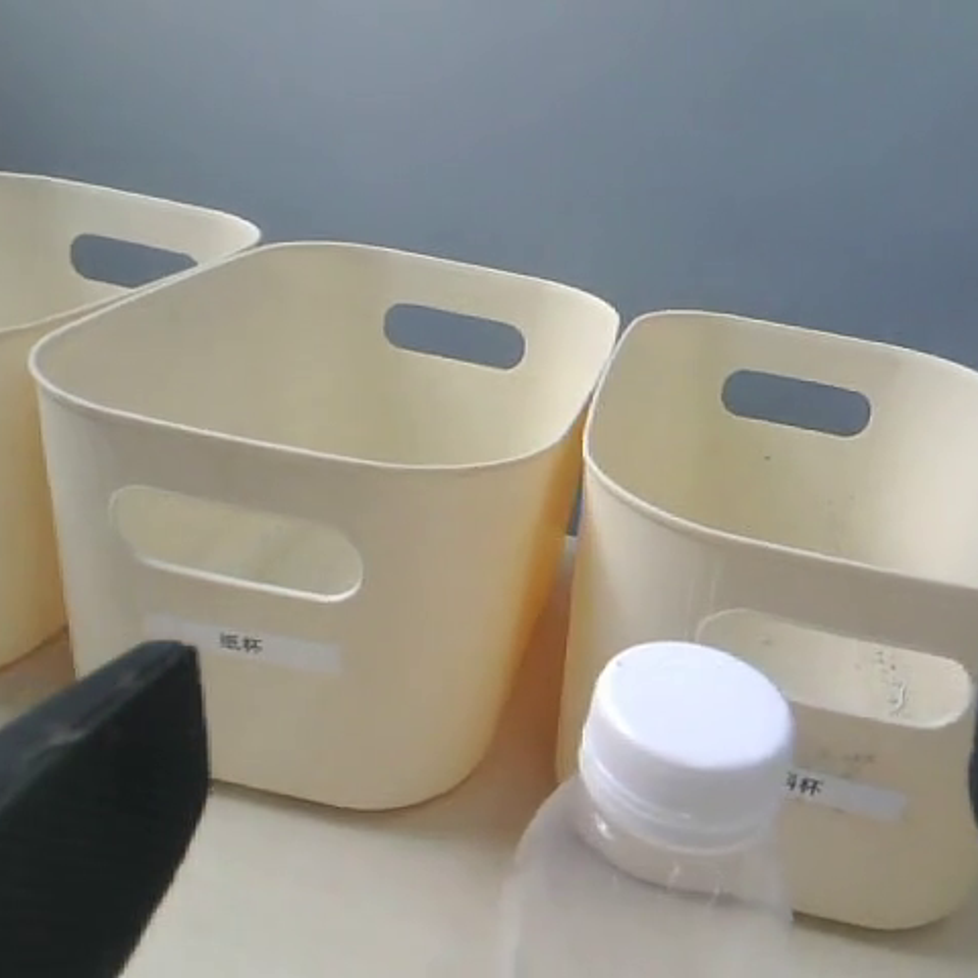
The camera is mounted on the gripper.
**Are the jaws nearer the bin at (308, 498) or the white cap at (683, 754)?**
The white cap.

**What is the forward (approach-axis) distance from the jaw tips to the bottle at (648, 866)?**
1.8 inches.

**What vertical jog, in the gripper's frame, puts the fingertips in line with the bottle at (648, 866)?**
Down 2.6 inches.

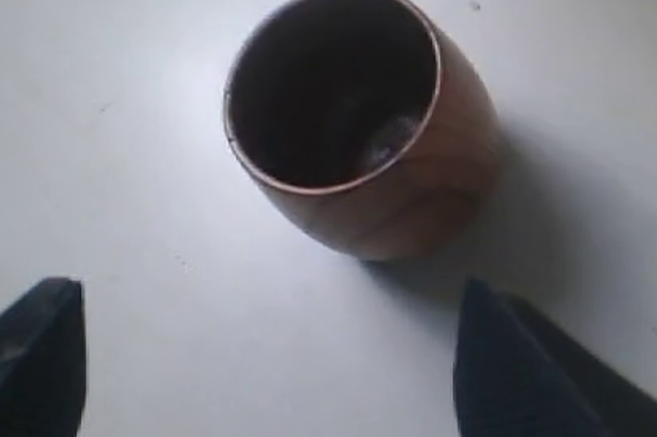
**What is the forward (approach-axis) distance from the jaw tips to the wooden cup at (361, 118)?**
6.4 inches.

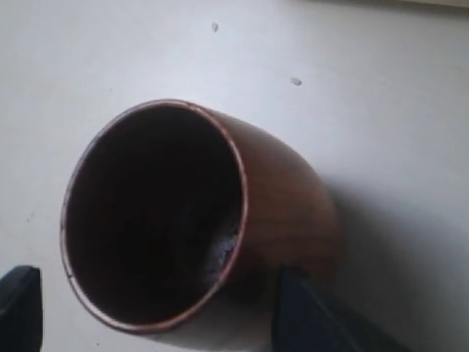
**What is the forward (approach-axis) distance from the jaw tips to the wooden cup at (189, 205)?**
3.0 inches.

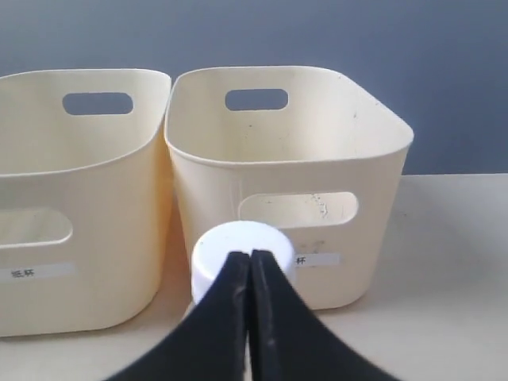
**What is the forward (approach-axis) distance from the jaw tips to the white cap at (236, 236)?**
1.3 inches.

